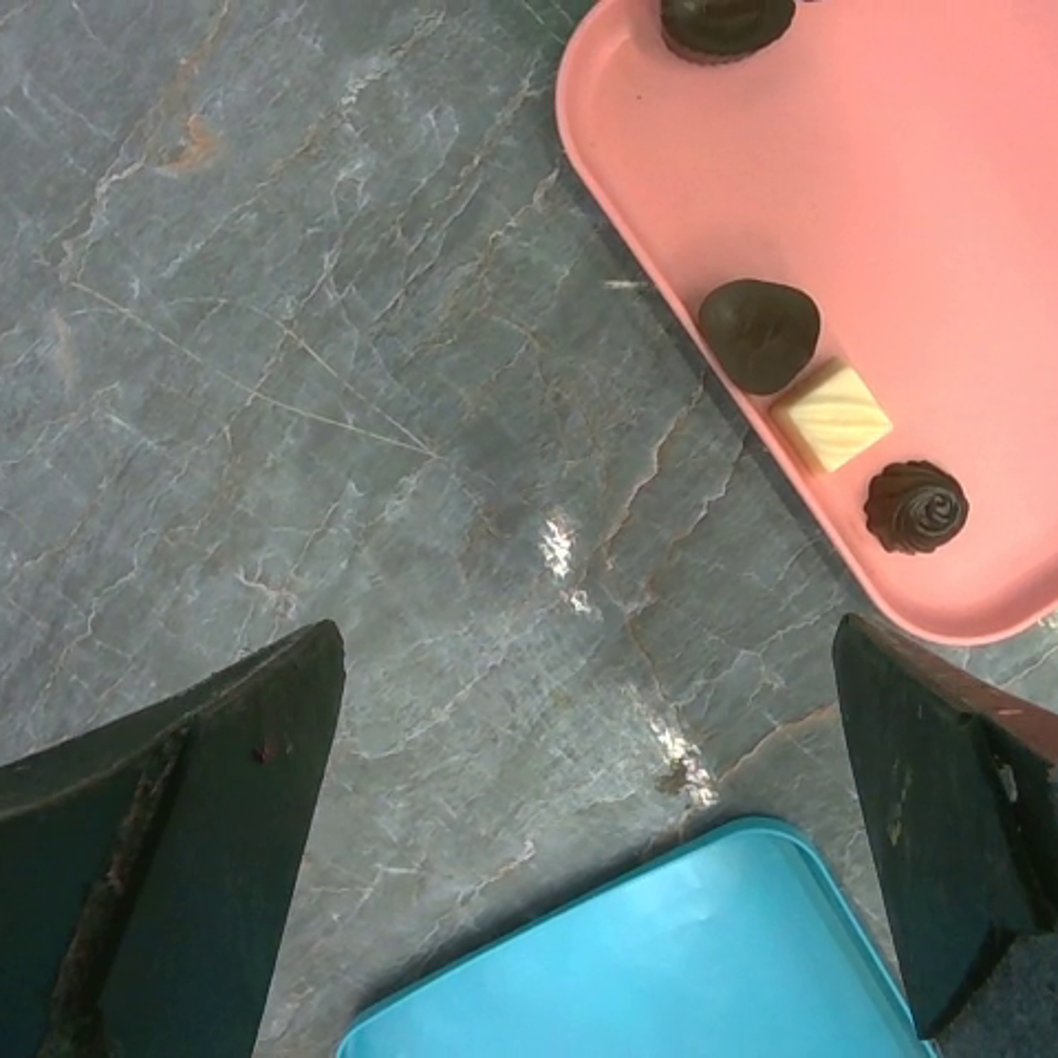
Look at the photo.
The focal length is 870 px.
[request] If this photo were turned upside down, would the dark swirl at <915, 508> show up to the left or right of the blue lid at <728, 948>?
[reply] left
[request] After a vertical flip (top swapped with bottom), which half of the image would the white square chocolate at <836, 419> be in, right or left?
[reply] right
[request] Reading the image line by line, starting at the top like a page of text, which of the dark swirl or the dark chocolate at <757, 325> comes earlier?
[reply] the dark chocolate
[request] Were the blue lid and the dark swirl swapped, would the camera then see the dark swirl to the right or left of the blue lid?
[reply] left
